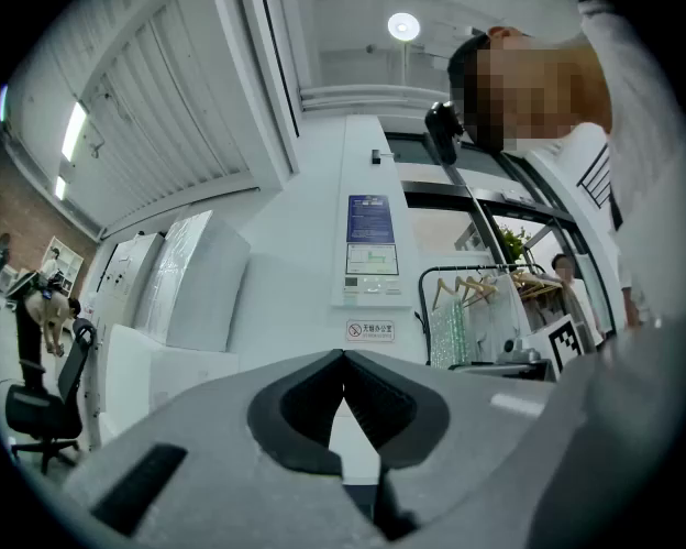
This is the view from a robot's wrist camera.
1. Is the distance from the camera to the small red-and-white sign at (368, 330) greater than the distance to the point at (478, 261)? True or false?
False.
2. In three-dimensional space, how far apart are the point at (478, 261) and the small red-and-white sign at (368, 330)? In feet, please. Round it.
4 ft.
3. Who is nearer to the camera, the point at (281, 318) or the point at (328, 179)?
The point at (281, 318).
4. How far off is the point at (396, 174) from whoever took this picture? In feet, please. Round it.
4 ft.
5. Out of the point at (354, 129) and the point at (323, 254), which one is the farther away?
The point at (354, 129).
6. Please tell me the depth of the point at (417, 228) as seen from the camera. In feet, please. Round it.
5 ft.
